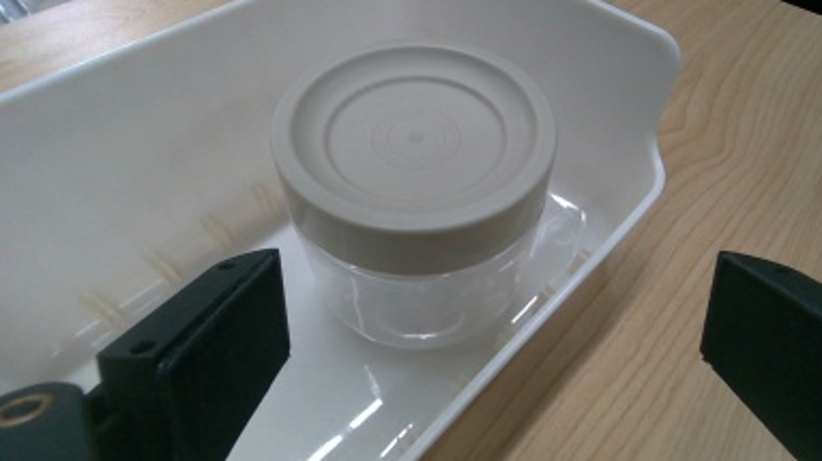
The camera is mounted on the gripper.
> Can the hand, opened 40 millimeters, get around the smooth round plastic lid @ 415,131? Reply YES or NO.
NO.
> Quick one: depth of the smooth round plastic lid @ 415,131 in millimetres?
Around 134 millimeters.
